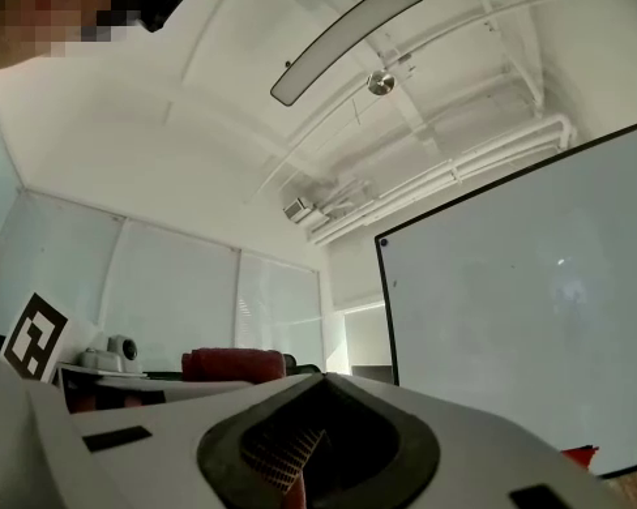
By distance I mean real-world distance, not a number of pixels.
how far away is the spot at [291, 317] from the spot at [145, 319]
about 1524 millimetres
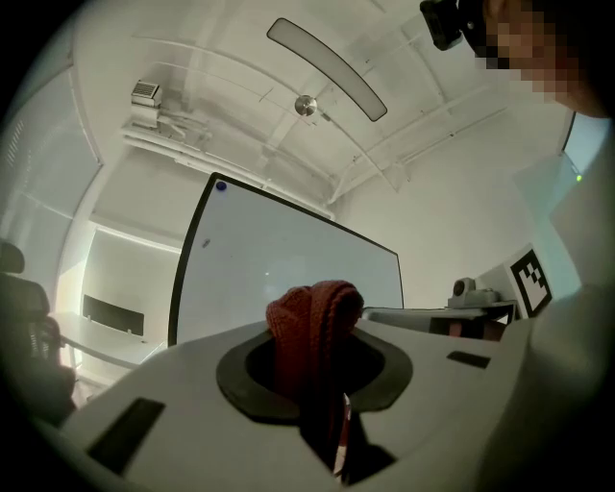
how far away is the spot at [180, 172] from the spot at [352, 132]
about 2548 millimetres
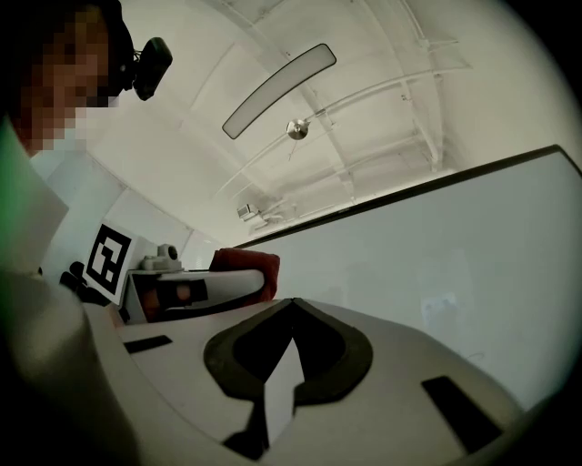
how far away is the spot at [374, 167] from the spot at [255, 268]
about 2582 millimetres
